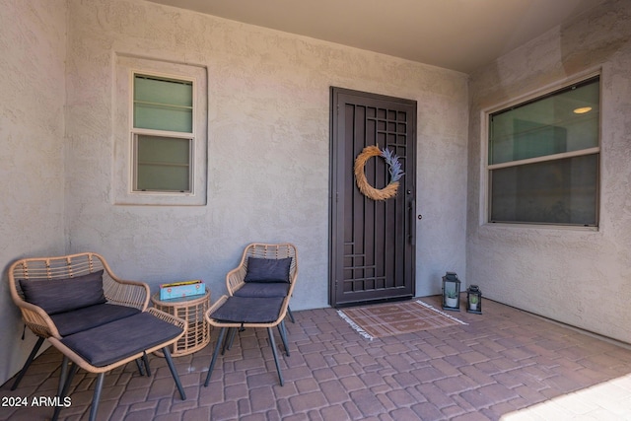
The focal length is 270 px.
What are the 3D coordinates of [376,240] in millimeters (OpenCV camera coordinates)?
(815, 398, 3666)

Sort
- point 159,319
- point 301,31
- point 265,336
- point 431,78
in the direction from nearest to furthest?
point 159,319, point 265,336, point 301,31, point 431,78

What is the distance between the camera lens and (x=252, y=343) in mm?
2553

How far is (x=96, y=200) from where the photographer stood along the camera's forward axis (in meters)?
2.66

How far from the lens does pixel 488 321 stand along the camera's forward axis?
3.08m

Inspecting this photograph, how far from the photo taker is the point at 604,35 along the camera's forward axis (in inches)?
107

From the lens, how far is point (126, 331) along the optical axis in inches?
68.2

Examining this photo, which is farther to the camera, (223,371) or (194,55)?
(194,55)

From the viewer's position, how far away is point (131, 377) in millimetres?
2027

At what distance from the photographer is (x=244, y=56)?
122 inches

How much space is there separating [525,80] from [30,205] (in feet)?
17.3

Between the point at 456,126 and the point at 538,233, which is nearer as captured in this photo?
the point at 538,233

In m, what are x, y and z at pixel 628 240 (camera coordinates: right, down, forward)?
(2.92, 0.28, 2.55)

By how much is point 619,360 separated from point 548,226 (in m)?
1.42

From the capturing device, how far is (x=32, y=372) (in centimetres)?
205

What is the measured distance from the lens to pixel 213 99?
2971 mm

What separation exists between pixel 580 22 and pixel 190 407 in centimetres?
496

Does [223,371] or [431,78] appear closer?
[223,371]

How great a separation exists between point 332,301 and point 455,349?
1.44 m

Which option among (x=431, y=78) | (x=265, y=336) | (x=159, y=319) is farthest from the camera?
(x=431, y=78)

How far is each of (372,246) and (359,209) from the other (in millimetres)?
538

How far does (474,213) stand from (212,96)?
387 centimetres

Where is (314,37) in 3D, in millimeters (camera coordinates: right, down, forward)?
(-18, -2119, 3350)
